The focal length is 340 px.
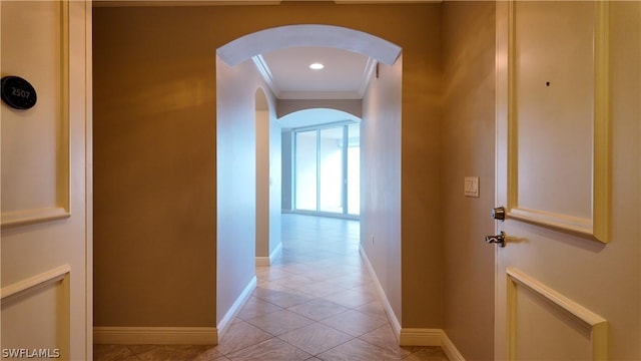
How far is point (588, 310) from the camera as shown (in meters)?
0.76

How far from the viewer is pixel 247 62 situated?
130 inches

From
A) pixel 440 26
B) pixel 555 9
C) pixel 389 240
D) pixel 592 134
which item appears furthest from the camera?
pixel 389 240

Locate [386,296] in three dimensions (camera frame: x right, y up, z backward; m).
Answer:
(0.58, -1.03, -2.98)

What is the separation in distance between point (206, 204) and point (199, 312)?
2.53 ft

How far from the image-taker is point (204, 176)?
2.35 metres

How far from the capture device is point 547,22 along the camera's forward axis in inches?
35.8

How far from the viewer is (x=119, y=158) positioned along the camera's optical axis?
237 cm

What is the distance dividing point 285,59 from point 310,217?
657 cm

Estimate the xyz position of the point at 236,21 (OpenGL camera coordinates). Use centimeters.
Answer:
(-58, 110, -233)

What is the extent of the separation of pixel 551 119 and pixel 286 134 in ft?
32.1

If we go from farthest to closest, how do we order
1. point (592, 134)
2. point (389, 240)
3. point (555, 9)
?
point (389, 240) → point (555, 9) → point (592, 134)

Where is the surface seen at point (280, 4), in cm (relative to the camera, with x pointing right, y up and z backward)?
(-27, 120, -230)

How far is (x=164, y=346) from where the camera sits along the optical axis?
2.37m

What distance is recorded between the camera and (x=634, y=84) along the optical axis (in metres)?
0.64

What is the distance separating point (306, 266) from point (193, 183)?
2.52 meters

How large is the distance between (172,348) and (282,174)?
8280mm

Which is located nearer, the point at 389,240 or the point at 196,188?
the point at 196,188

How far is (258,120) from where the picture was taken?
14.9 feet

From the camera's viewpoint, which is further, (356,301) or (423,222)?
(356,301)

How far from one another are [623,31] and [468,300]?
1.56 meters

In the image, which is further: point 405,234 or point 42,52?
point 405,234

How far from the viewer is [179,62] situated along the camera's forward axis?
2354 mm
